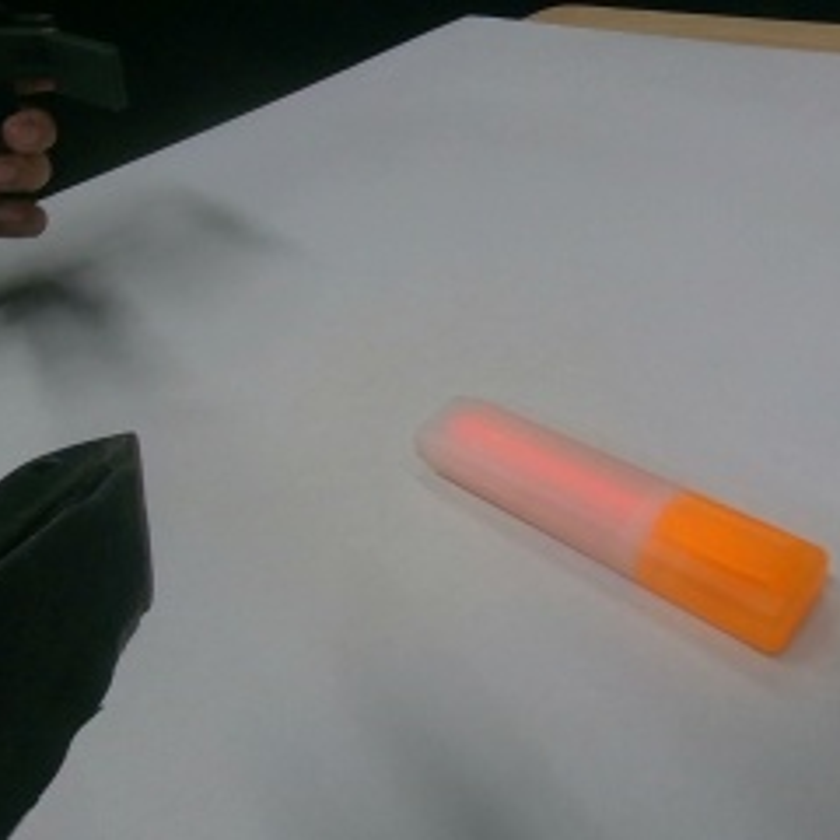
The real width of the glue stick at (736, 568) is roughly 2.6 cm.
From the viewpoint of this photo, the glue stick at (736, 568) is 16.6 cm away.
